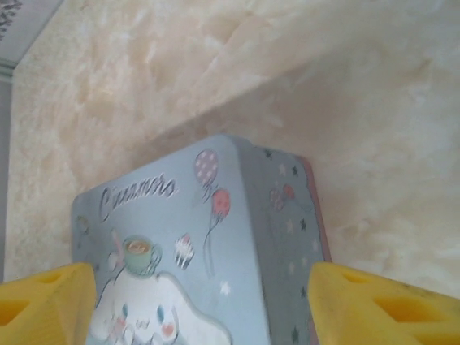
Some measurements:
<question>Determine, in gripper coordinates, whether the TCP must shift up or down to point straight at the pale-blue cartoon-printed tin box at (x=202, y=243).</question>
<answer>down</answer>
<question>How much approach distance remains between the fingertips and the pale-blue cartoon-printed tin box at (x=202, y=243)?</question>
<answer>5.0 cm</answer>
